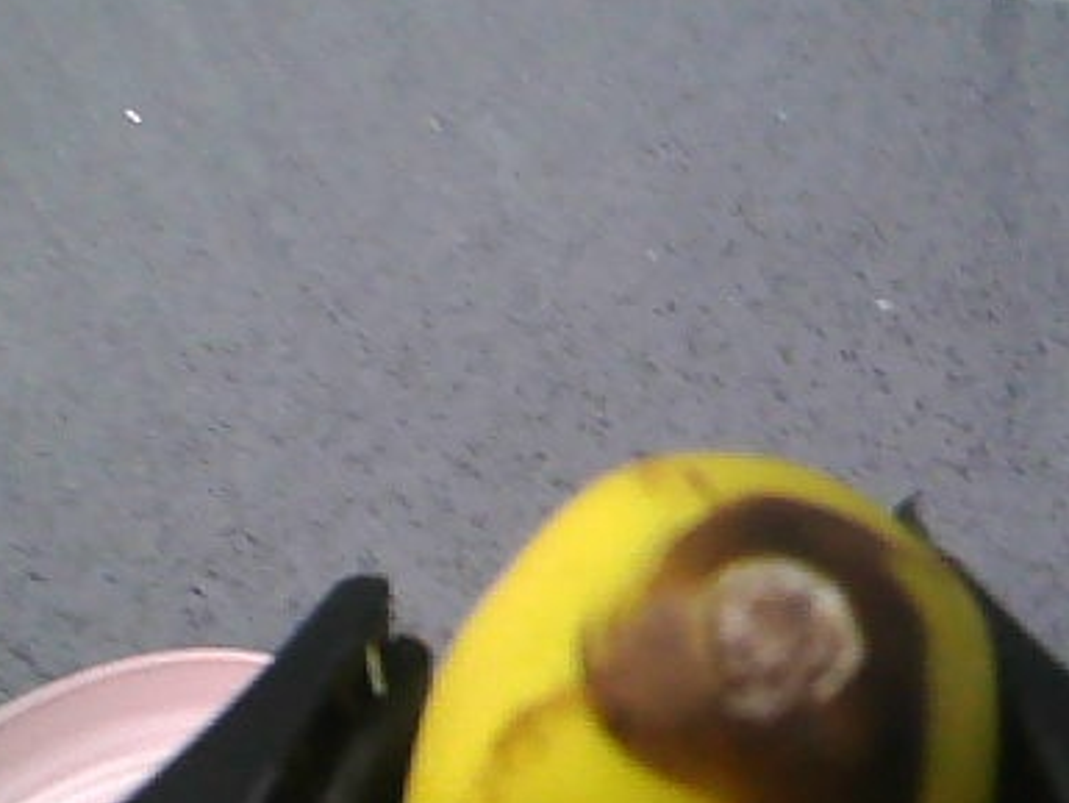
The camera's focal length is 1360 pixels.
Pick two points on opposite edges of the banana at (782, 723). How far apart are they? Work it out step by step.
Actual size: about 3.6 cm
Edge pixels: (423, 723), (995, 723)
Size in pixels = 995 - 423 = 572 px
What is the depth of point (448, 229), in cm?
57.0
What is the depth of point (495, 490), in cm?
45.1
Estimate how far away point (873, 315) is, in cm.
47.0
